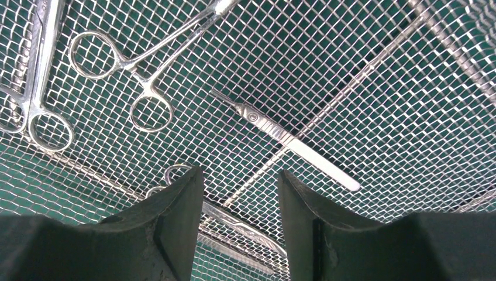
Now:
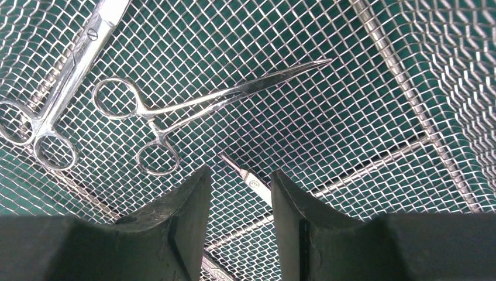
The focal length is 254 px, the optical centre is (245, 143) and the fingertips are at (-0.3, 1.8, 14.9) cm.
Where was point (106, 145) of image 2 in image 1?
[98, 112]
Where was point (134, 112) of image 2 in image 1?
[115, 67]
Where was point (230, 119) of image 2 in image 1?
[212, 50]
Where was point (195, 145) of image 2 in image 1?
[184, 89]
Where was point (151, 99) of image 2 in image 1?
[128, 48]
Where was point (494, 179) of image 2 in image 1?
out of view
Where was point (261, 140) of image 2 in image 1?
[248, 66]
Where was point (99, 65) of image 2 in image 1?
[68, 23]
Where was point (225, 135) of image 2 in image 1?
[211, 69]
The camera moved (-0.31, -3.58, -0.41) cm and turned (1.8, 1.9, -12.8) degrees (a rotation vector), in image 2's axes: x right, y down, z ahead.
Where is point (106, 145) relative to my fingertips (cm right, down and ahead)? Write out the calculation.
Same point in image 1: (98, 112)
Lens distortion: small
Without the rotation = (98, 112) rotated by (-1.8, -1.9, 12.8) degrees = (97, 86)
Shift in y = 86 − 145 = -59 px
Pixels from centre = 86 − 143 = -57 px
Depth = (focal length × move down − pixels from centre × move ahead) / shift = (254 × (-3.58) − (-57) × (-0.41)) / (-59) = (-909.32 − 23.37) / (-59) = -932.69 / (-59) = 15.8 cm
Right of the camera = (x − centre x) × depth / focal length = (106 − 245) × 15.8 / 254 = -8.6 cm
Down from the camera = (y − centre y) × depth / focal length = (145 − 143) × 15.8 / 254 = 0.1 cm
Offset = (right, down, depth) − fingertips = (-8.6, 0.1, 15.8) − (-0.3, 1.8, 14.9) = (-8.3, -1.7, 0.9) cm
Between the fingers? no
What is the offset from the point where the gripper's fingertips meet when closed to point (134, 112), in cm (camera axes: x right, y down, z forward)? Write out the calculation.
Same point in image 1: (115, 67)
Lens distortion: small
Without the rotation = (115, 67) rotated by (-1.8, -1.9, 12.8) degrees = (125, 46)
Shift in y = 46 − 112 = -66 px
Pixels from centre = 46 − 143 = -97 px
Depth = (focal length × move down − pixels from centre × move ahead) / shift = (254 × (-3.58) − (-97) × (-0.41)) / (-66) = (-909.32 − 39.77) / (-66) = -949.09 / (-66) = 14.4 cm
Right of the camera = (x − centre x) × depth / focal length = (134 − 245) × 14.4 / 254 = -6.3 cm
Down from the camera = (y − centre y) × depth / focal length = (112 − 143) × 14.4 / 254 = -1.8 cm
Offset = (right, down, depth) − fingertips = (-6.3, -1.8, 14.4) − (-0.3, 1.8, 14.9) = (-6.0, -3.6, -0.5) cm
Between the fingers? no
